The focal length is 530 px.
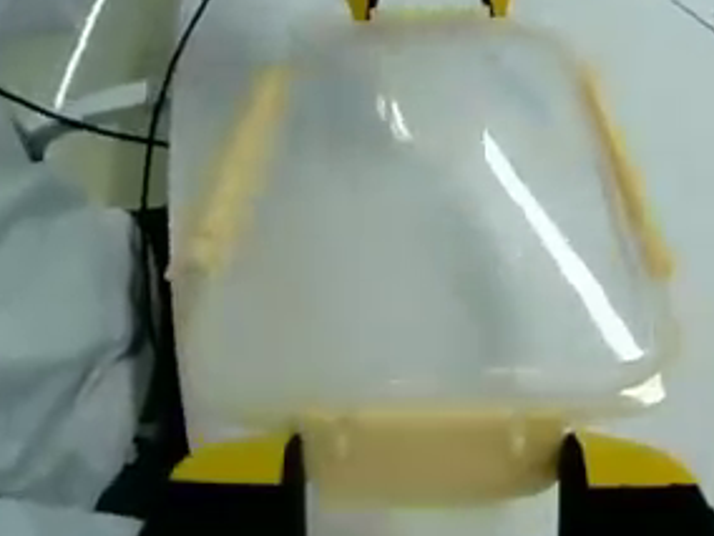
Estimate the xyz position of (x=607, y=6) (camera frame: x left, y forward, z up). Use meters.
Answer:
(-0.267, 0.477, 0.283)

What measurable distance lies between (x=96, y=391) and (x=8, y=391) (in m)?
0.086

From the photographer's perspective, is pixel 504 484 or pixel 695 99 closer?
pixel 504 484

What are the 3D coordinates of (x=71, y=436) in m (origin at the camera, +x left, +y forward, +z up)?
(0.249, 0.394, -0.149)

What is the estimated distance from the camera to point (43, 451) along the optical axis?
0.374 m

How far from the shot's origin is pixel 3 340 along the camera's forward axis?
1.150 feet

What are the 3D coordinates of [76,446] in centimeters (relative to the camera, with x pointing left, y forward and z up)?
(24.5, 39.4, -15.8)

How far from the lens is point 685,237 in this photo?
272mm

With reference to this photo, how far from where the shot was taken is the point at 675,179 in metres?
0.302

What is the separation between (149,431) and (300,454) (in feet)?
1.284

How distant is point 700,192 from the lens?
0.971ft

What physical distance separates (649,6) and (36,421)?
763 mm

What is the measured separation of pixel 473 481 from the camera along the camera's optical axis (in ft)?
0.383

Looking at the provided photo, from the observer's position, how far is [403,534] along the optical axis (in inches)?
7.25

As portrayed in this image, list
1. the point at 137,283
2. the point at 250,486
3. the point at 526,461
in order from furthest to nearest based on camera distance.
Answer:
the point at 137,283 > the point at 526,461 > the point at 250,486

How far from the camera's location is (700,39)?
44.6 centimetres

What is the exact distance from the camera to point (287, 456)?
103mm

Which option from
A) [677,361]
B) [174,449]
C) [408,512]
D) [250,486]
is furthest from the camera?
[174,449]

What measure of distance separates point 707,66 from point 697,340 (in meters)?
0.338

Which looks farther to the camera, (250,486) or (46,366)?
(46,366)

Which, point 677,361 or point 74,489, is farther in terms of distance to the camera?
point 74,489

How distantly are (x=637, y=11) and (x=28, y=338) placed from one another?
682mm

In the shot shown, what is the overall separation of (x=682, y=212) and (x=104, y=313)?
473 millimetres
